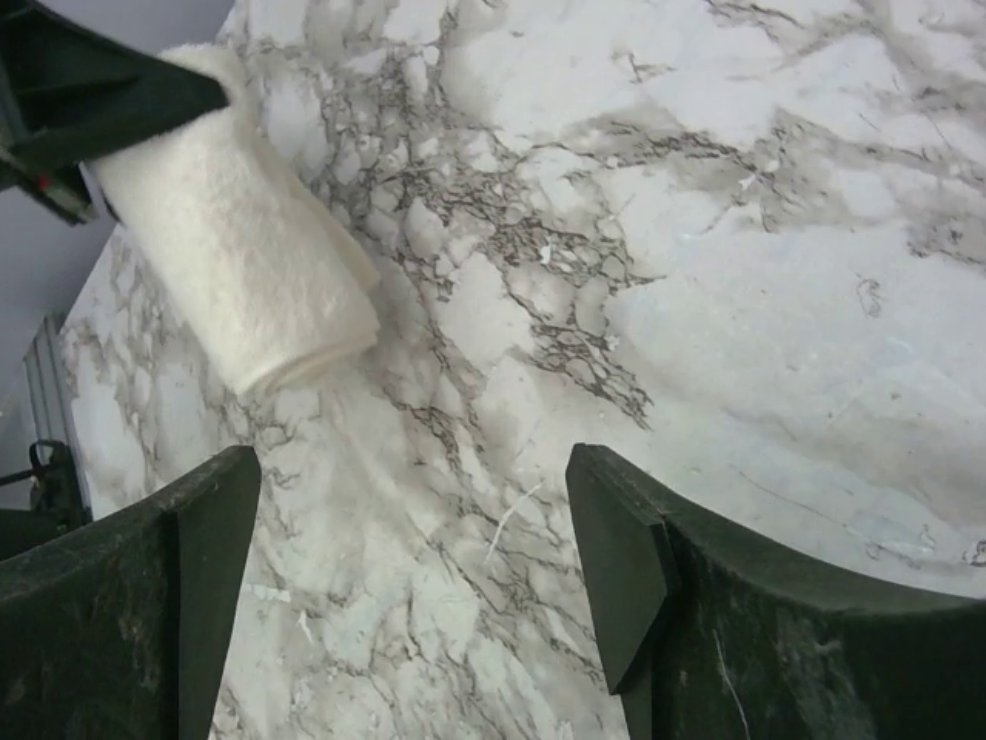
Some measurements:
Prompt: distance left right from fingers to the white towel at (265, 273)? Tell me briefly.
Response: My estimate is 6.6 centimetres left.

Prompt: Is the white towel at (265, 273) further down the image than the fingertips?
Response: No.

